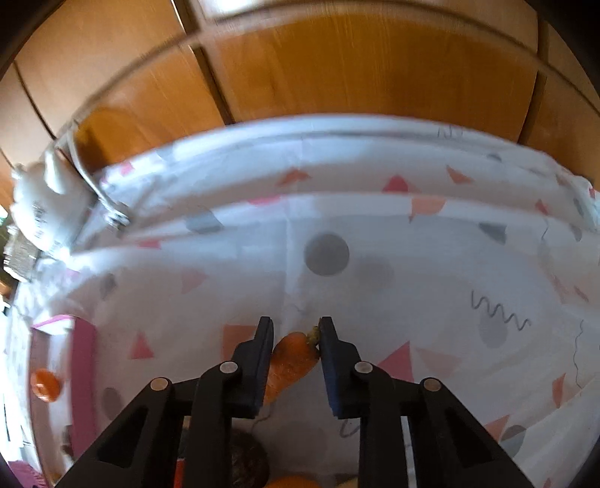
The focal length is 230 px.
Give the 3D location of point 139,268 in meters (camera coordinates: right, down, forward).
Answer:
(-0.141, 0.006, 0.175)

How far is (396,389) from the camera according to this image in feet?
0.217

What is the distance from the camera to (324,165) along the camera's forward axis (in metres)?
0.194

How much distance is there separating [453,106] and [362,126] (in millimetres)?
117

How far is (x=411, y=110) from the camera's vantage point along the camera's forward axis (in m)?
0.188

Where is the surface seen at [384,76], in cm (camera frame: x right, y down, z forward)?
(8.9, -18.7, 16.2)

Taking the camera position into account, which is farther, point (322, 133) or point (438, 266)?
point (322, 133)

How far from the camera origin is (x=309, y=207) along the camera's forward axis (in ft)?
0.512

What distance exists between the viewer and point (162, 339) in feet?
0.477

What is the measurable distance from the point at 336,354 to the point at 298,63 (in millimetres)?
248

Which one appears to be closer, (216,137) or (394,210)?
(394,210)

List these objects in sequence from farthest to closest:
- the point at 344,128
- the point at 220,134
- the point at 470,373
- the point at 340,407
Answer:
the point at 220,134
the point at 344,128
the point at 470,373
the point at 340,407

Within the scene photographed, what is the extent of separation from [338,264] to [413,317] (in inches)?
2.39

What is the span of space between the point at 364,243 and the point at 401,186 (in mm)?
71

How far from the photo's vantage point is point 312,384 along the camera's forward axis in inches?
4.77

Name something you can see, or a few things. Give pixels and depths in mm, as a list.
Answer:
- carrot [291, 362]: 108 mm

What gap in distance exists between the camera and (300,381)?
4.84 inches

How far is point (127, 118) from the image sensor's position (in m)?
0.211
